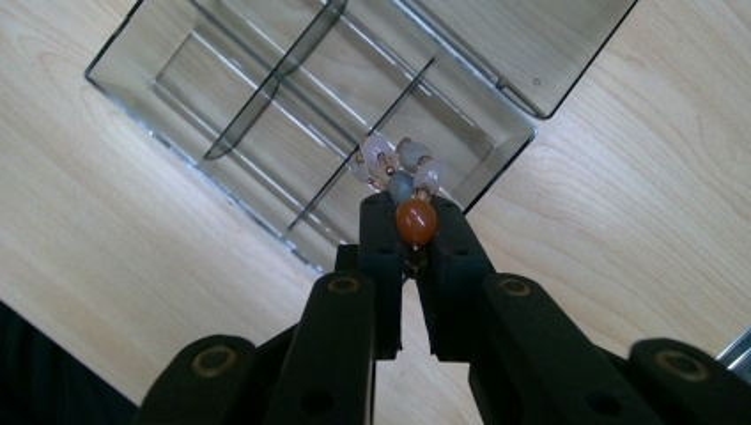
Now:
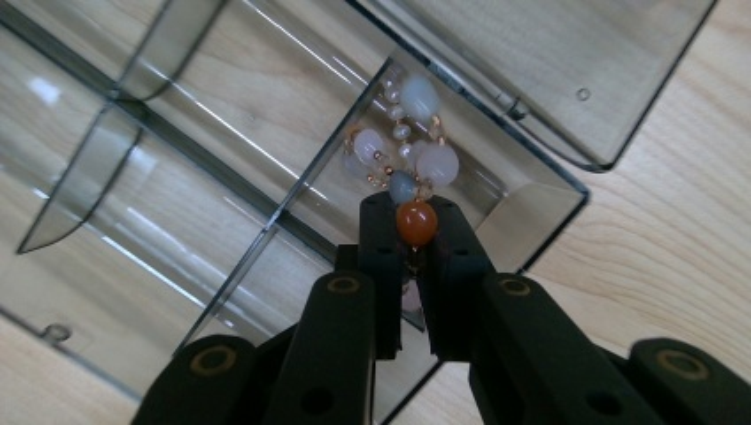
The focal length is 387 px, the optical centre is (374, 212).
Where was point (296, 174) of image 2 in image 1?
[368, 126]
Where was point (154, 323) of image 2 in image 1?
[263, 222]
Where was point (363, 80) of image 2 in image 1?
[414, 73]
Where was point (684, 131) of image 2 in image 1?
[603, 116]
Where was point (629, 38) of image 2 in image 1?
[569, 59]
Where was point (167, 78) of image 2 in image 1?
[298, 64]
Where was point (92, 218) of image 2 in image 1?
[233, 150]
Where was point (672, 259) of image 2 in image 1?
[598, 197]
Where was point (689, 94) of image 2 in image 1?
[606, 94]
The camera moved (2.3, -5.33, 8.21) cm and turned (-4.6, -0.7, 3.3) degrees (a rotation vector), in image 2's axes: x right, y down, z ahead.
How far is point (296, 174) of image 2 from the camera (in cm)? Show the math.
Same point in image 1: (368, 126)
Lens distortion: small
Without the rotation = (368, 126) rotated by (4.6, 0.7, -3.3) degrees = (367, 93)
Parallax in y = 93 - 174 = -81 px
Pixels from centre = 93 - 212 = -119 px
Depth = (focal length * move down - pixels from centre * move ahead) / parallax = (387 * (-5.33) - (-119) * 8.21) / (-81) = (-2062.71 - (-976.99)) / (-81) = -1085.72 / (-81) = 13.4 cm
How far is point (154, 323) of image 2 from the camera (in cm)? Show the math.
Same point in image 1: (263, 222)
Lens distortion: small
Without the rotation = (263, 222) rotated by (4.6, 0.7, -3.3) degrees = (268, 197)
Parallax in y = 197 - 323 = -126 px
Pixels from centre = 197 - 212 = -15 px
Depth = (focal length * move down - pixels from centre * move ahead) / parallax = (387 * (-5.33) - (-15) * 8.21) / (-126) = (-2062.71 - (-123.15)) / (-126) = -1939.56 / (-126) = 15.4 cm
